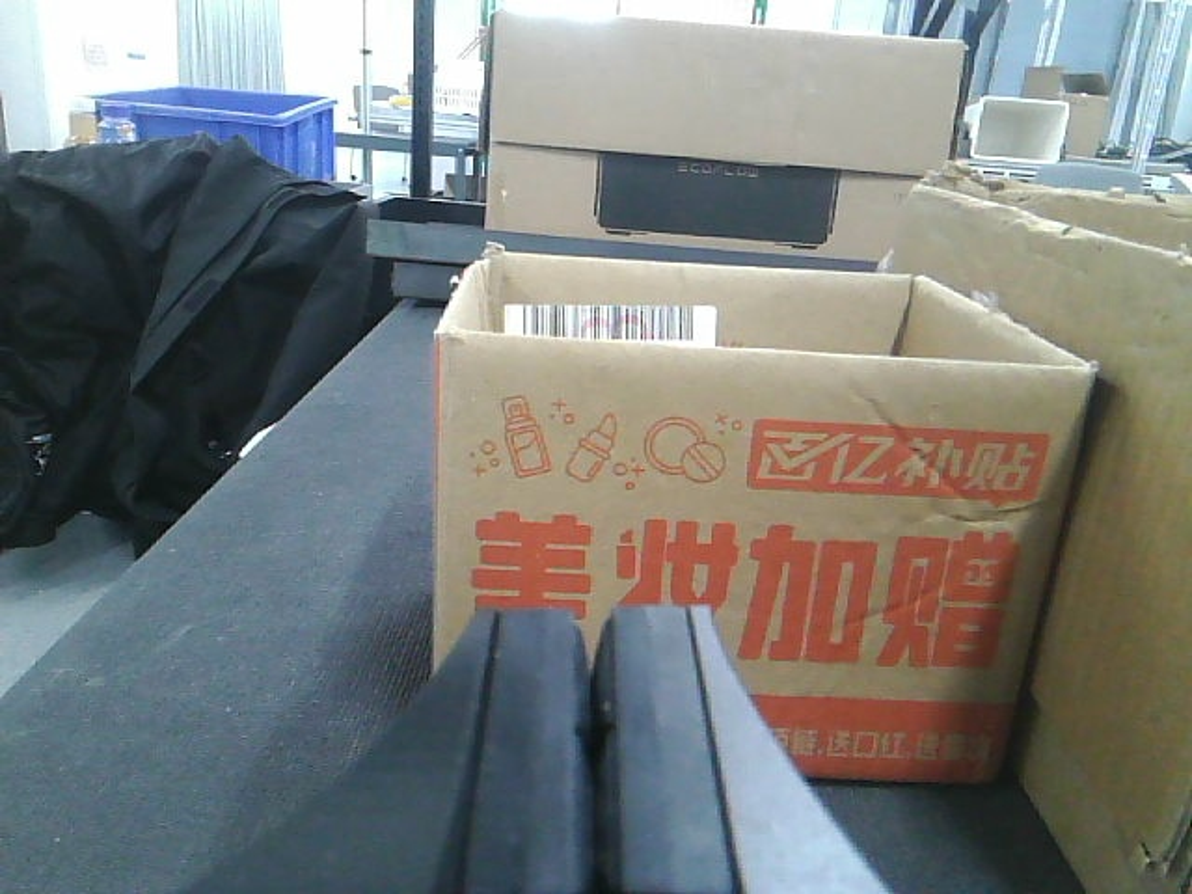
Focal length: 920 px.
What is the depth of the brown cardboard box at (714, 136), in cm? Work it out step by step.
Physical size: about 48.0 cm
Opposite edges: (488, 120), (946, 153)
Apparent size = sqrt((946 - 488)^2 + (153 - 120)^2) = 459 px
Depth = focal length * physical size / apparent size = 920 * 48.0 / 459 = 96.2 cm
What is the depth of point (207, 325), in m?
1.137
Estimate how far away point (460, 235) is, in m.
0.999
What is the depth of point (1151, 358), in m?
0.276
